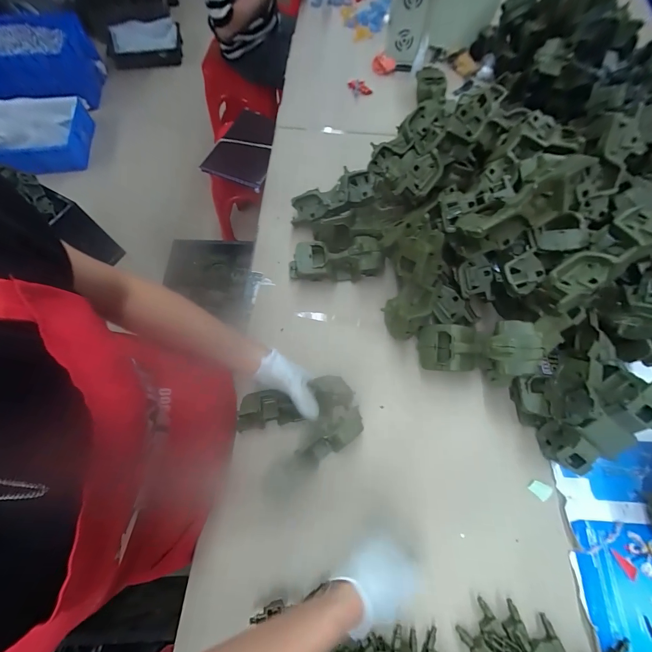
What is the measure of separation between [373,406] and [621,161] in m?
0.588

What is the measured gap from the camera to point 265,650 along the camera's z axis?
27.9 cm

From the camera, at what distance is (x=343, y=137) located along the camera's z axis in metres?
0.802

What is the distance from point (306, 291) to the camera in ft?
2.028

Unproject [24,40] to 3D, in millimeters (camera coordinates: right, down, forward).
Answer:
(-1621, -1535, 1614)

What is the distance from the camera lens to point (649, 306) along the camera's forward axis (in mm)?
462

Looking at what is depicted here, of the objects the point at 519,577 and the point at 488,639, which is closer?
the point at 488,639

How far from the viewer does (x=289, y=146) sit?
38.65 inches

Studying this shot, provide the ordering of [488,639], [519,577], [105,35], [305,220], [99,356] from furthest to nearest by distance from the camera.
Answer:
[105,35] → [305,220] → [519,577] → [488,639] → [99,356]

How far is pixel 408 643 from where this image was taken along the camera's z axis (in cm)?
40.4

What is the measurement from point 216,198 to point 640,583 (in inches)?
58.62

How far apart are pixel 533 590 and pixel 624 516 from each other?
196 mm

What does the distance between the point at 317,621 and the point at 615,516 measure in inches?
19.81

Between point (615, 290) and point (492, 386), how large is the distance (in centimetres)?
25.9

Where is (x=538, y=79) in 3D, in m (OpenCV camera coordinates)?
(0.496, -0.576, 0.701)

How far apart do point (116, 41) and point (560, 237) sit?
2821 millimetres

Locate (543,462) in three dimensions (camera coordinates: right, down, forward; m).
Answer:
(0.360, 0.227, 0.498)

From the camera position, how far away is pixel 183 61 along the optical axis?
2.007 meters

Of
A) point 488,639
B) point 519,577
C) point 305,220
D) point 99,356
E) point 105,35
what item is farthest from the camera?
point 105,35

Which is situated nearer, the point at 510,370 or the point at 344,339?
the point at 510,370

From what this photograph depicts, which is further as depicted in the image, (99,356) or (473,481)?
(473,481)

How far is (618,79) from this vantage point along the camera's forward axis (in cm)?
65.1

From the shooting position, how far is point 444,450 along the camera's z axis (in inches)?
21.63
